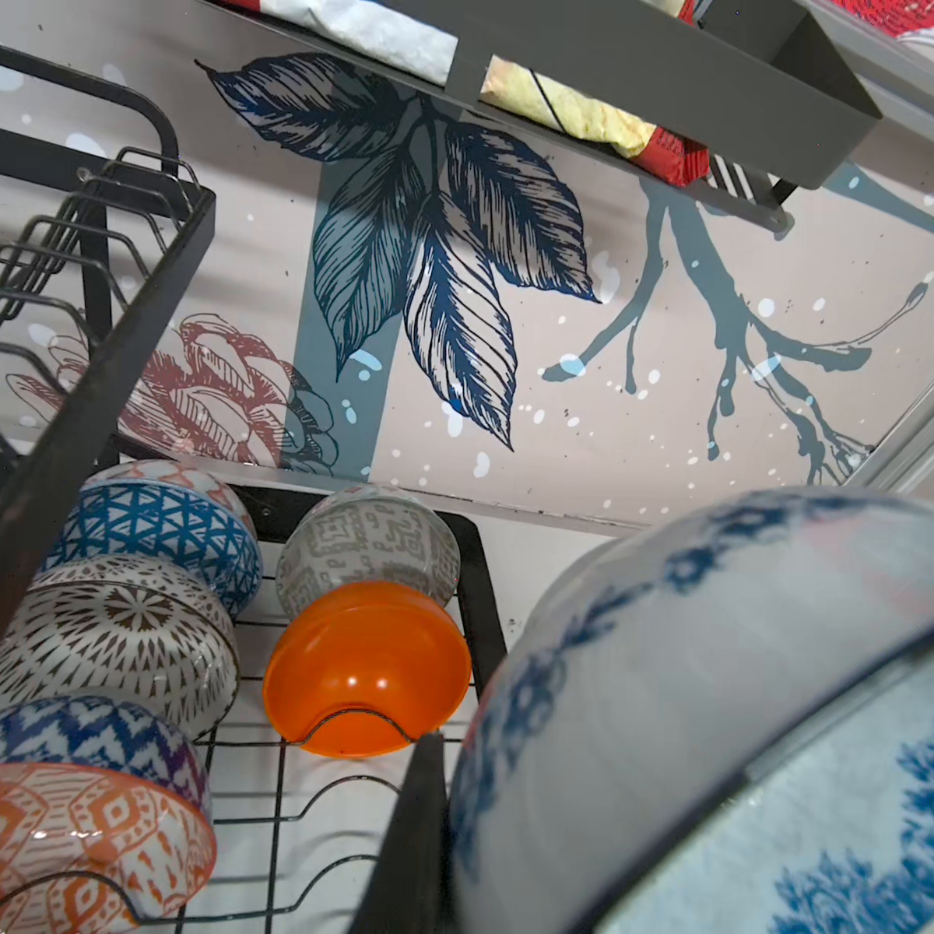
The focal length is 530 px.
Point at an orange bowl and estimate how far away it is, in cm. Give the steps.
Location: (373, 650)
Endpoints: (272, 723), (453, 621)
Size in the image = sqrt((453 - 272)^2 + (723 - 621)^2) = 208 px
Real size ≈ 11.3 cm
Distance from the camera = focal length * real size / size in the image = 530 * 11.3 / 208 = 28.8 cm
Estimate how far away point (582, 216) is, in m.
0.428
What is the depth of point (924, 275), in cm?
48.9
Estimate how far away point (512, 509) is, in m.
0.583
